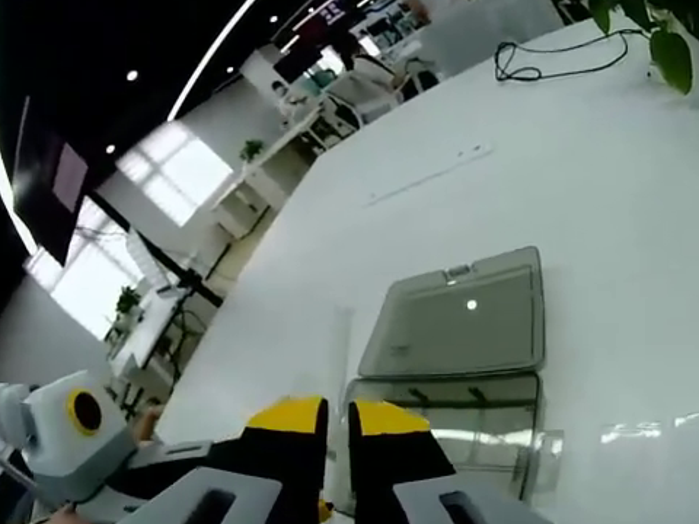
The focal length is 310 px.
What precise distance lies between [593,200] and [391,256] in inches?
10.93

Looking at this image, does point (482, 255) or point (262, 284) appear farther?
point (262, 284)

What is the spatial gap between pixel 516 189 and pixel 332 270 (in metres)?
0.313

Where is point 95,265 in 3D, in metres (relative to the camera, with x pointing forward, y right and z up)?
(3.419, -3.738, -0.054)

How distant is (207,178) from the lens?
190.19 inches

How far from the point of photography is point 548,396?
0.174 m

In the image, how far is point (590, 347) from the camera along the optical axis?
172 mm

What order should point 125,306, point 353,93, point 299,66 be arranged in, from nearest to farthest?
point 353,93
point 125,306
point 299,66

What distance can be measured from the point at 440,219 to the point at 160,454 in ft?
1.339

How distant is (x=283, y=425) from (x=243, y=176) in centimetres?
421.9

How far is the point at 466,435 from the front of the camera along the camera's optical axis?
0.197m

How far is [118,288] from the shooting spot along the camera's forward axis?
3606 mm

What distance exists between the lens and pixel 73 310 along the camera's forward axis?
3.058 meters

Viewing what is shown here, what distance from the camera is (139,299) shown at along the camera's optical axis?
108.86 inches

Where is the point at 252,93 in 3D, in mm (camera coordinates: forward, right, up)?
(5380, -1936, 3424)

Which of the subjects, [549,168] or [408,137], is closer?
[549,168]

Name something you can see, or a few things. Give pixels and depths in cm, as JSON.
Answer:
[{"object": "box", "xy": [453, 344], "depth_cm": 23.6}]

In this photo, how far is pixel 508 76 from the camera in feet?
1.806
